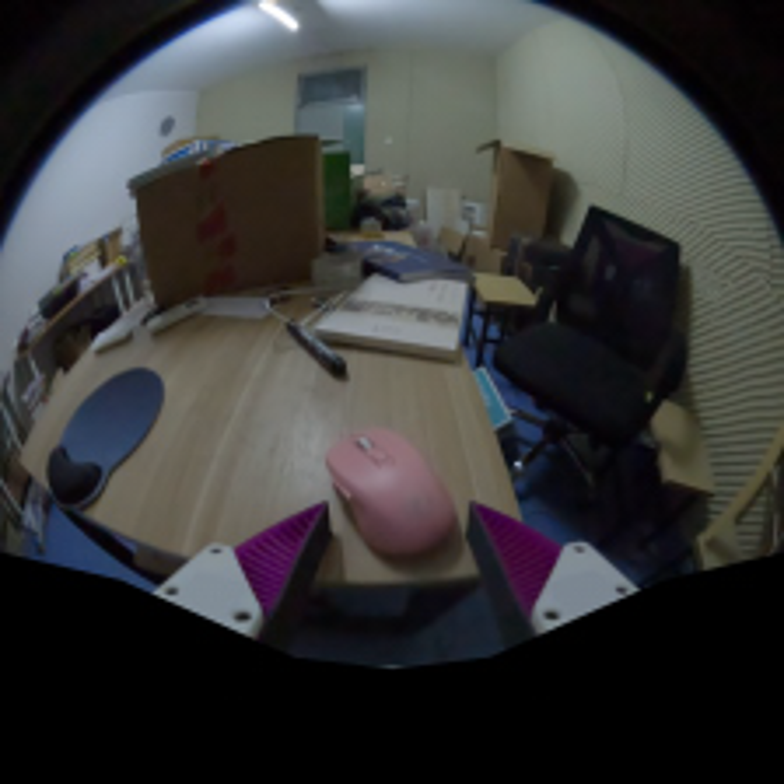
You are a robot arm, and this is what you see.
As for the pink mouse and the black office chair, the farther away is the black office chair.
The physical width of the pink mouse comes out to 5.9 cm.
Taking depth into account, the large cardboard box near [229, 211] and the black office chair near [596, 344] are 118.9 cm apart.
Of the two, the large cardboard box and the wooden table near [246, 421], the one nearest the camera is the wooden table.
